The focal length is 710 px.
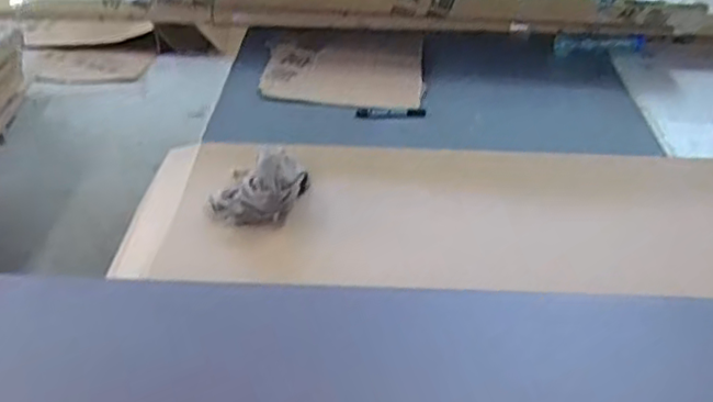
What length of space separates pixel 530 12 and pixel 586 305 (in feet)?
2.295

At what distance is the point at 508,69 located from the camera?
1.563 meters

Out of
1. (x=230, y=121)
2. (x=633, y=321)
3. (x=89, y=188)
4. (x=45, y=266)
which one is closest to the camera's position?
(x=633, y=321)

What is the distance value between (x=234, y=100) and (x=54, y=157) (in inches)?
53.76

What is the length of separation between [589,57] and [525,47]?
14.2 centimetres

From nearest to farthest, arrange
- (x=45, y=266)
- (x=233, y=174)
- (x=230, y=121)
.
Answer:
1. (x=233, y=174)
2. (x=230, y=121)
3. (x=45, y=266)

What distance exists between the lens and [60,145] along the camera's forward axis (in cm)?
253.9

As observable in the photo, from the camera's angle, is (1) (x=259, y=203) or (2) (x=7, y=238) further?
(2) (x=7, y=238)

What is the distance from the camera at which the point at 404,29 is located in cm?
154.3

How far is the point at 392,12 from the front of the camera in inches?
59.92

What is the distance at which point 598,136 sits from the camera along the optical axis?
4.295 ft

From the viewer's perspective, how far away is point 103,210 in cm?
239.4

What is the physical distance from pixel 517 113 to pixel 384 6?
40.4cm

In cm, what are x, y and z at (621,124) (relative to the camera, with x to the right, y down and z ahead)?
(50.1, -14.4, 133.9)

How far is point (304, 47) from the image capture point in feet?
5.412

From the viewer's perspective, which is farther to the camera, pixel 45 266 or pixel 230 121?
pixel 45 266

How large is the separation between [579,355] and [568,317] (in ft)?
0.196

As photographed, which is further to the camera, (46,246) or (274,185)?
(46,246)

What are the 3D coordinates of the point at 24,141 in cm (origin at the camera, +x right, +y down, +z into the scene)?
(-117.0, -21.1, 249.9)

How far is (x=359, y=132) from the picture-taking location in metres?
1.355

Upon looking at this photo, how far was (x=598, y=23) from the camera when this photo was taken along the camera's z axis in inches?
57.84

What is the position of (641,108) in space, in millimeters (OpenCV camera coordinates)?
(547, -178, 1362)

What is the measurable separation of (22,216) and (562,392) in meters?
1.879
